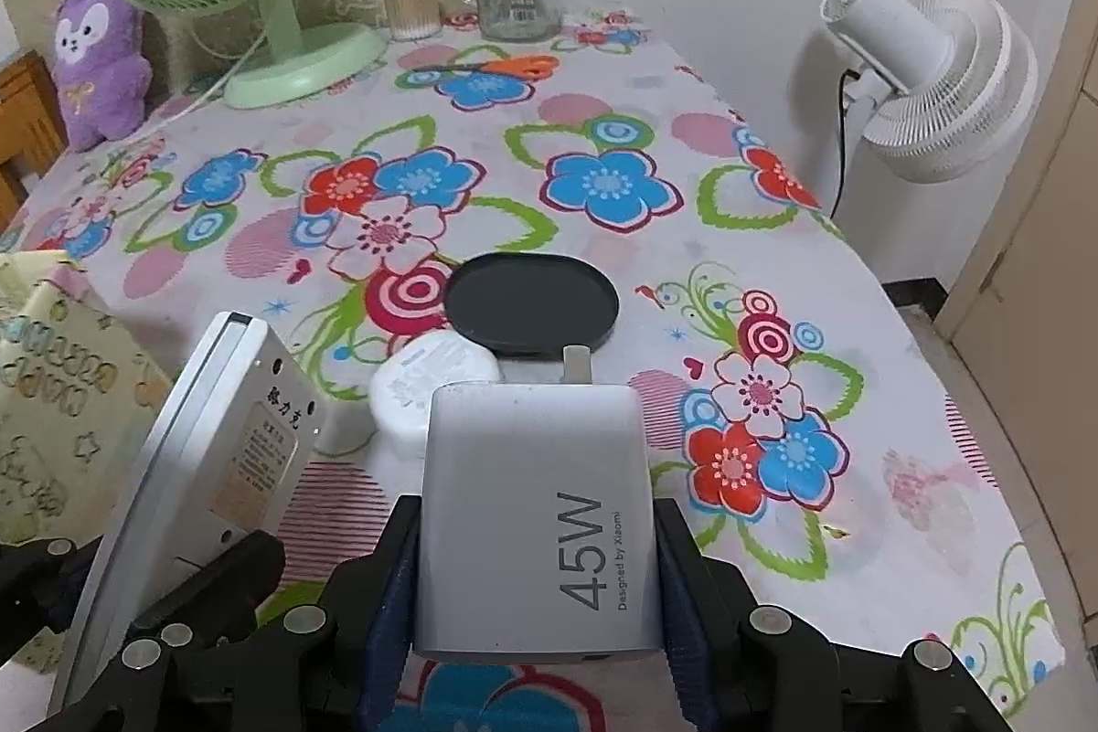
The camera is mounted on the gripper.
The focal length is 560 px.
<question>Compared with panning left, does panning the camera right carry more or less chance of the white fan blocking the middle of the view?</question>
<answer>More</answer>
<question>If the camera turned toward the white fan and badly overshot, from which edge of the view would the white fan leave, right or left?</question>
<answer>Left</answer>
